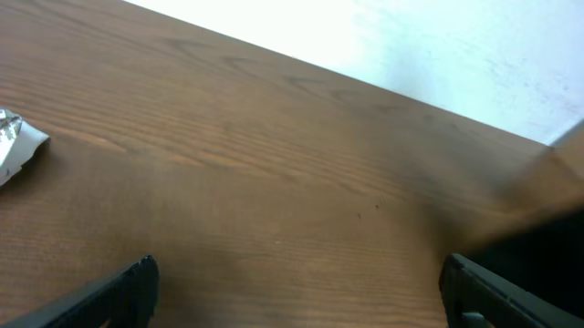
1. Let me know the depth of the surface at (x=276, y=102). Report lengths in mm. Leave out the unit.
458
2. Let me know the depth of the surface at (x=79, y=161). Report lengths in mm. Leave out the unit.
257
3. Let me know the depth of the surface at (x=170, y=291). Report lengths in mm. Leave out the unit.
215
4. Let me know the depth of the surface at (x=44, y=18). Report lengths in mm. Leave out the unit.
377
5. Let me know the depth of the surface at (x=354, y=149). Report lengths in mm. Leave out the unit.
452
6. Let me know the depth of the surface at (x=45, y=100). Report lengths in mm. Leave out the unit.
287
